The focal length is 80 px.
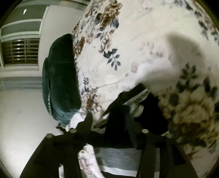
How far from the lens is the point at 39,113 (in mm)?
1295

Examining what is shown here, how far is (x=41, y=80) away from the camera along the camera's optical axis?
1250 millimetres

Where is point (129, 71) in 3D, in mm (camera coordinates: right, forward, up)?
(48, 189, 52)

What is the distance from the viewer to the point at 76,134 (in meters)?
0.069

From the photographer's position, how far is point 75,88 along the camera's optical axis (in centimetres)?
36.7

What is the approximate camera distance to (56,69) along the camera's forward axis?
356 mm

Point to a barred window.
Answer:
(20,52)

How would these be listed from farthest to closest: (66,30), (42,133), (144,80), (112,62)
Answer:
1. (42,133)
2. (66,30)
3. (112,62)
4. (144,80)

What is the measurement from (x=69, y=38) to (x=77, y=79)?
14.37 inches

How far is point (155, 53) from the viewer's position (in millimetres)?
136

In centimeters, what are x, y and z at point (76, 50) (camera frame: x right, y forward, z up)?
(-17.4, 39.6, 23.9)

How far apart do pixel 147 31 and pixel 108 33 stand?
0.438 feet

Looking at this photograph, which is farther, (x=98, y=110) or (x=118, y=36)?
(x=98, y=110)

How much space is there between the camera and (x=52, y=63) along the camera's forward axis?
36.9 centimetres

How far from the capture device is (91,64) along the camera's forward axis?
0.991ft

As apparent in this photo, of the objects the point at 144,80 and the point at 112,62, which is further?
the point at 112,62

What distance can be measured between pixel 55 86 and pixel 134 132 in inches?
15.46

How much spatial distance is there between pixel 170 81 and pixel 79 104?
1.156 feet
